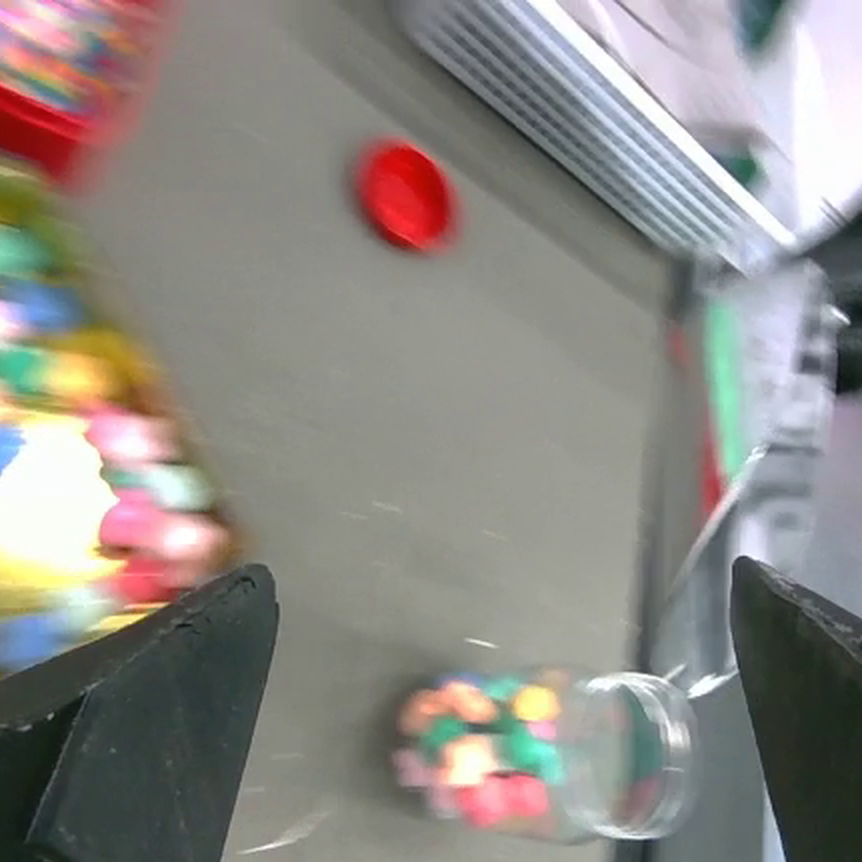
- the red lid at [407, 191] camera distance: 46 centimeters.
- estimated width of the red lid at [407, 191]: 6 centimeters.
